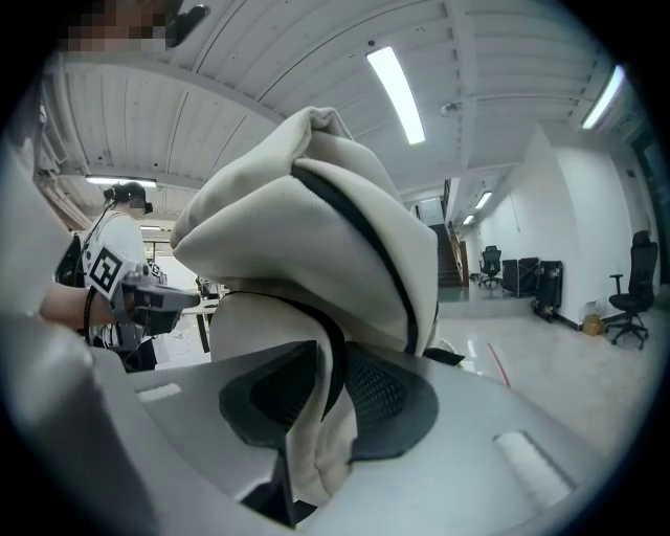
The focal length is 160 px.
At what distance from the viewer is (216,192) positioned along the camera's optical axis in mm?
96

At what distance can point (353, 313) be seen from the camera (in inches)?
3.95

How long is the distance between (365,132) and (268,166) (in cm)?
252.6

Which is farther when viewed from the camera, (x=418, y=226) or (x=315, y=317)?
(x=315, y=317)

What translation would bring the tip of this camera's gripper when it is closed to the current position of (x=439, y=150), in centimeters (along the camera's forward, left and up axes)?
(187.9, -178.7, 199.0)

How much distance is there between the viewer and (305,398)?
0.084 metres

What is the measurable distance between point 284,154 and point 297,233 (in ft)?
0.148

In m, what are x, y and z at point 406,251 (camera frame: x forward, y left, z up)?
(0.075, -0.037, 0.007)

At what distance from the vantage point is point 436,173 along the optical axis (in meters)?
2.445

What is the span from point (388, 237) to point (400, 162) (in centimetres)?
324.8

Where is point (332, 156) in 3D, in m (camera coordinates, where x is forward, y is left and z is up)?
(0.087, 0.000, 0.068)

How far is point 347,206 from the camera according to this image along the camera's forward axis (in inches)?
2.76

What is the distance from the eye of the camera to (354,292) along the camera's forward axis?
92 mm

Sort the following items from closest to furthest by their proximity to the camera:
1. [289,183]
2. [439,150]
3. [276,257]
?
[289,183]
[276,257]
[439,150]

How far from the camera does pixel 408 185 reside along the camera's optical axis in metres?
2.795

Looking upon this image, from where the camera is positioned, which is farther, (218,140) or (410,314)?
(218,140)

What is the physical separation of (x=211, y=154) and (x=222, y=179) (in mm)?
2822

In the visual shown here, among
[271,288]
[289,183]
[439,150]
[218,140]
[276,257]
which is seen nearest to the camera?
[289,183]

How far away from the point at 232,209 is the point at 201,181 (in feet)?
11.654

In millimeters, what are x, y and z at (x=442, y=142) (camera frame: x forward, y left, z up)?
(1810, -1731, 1946)

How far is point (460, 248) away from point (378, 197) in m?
5.181

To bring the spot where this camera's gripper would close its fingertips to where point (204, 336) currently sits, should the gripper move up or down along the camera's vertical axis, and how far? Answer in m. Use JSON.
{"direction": "down", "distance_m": 0.762}

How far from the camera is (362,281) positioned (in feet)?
0.279

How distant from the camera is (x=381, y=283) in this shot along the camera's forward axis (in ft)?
0.272

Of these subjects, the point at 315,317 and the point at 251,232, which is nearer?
the point at 251,232

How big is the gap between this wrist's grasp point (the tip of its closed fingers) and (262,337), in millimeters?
55

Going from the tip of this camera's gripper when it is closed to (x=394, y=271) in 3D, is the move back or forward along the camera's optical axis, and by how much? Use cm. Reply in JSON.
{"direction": "back", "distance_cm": 2.9}
